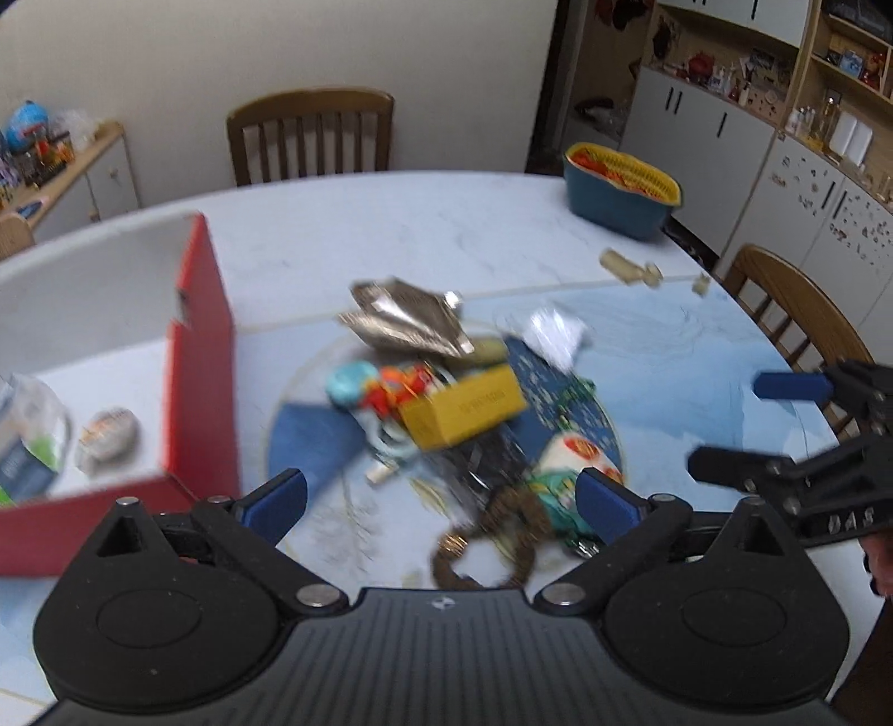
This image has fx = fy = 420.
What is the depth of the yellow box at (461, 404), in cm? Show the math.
Actual span ~ 3.1 cm
Endpoints: (453, 384), (473, 435)
Apparent span = sqrt((473 - 453)**2 + (435 - 384)**2) = 55 px
Distance = focal length * actual span / apparent span = 420 * 3.1 / 55 = 23.7 cm
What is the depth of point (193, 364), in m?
0.189
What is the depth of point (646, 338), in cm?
37.2
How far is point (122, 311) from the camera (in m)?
0.269
